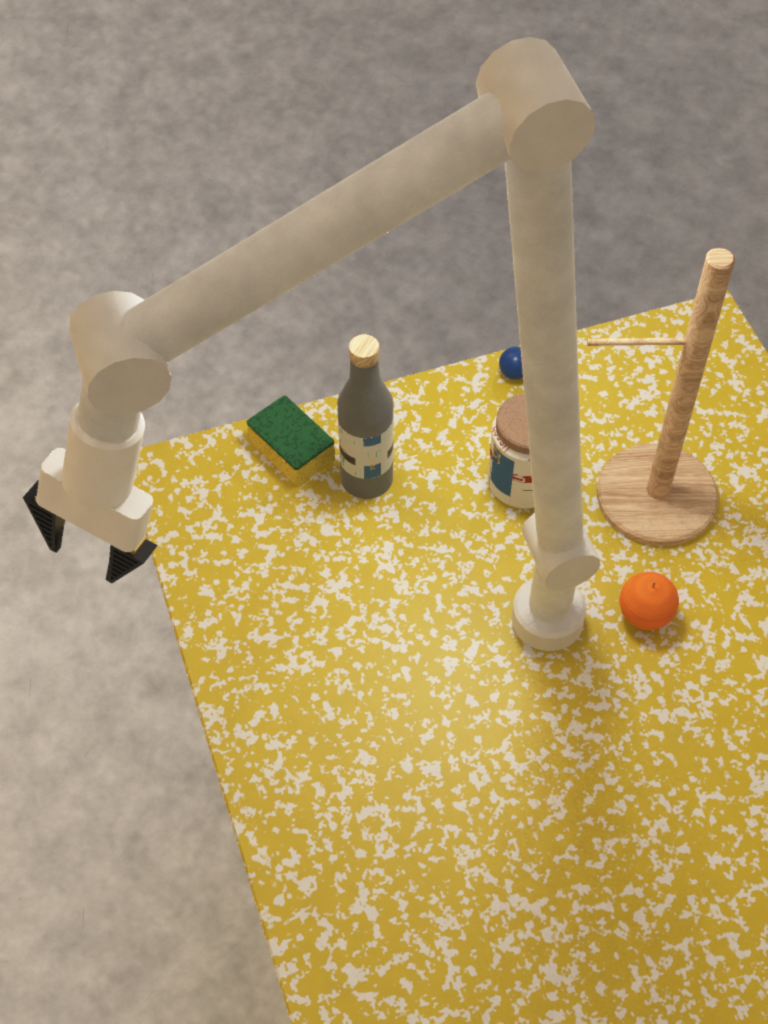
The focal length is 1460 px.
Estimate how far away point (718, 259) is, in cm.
132.9
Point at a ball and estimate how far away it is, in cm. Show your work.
Pixel: (511, 363)
Opposite edges: (509, 347), (511, 379)
Size in the image = sqrt((511 - 509)**2 + (379 - 347)**2) = 32 px
Physical size ~ 3.8 cm
Depth = focal length * physical size / size in the image = 1460 * 3.8 / 32 = 173.4 cm
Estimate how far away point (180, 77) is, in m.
3.102
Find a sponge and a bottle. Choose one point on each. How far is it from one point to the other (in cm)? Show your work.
Sponge: at (291, 440), depth ~ 165.2 cm
Bottle: at (365, 424), depth ~ 153.8 cm
Gap across the image ~ 8.6 cm
Depth gap = 165.2 - 153.8 = 11.4 cm
Total distance = sqrt(gap across the image**2 + depth gap**2) = sqrt(8.6**2 + 11.4**2) = 14.3 cm
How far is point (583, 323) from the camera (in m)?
2.717
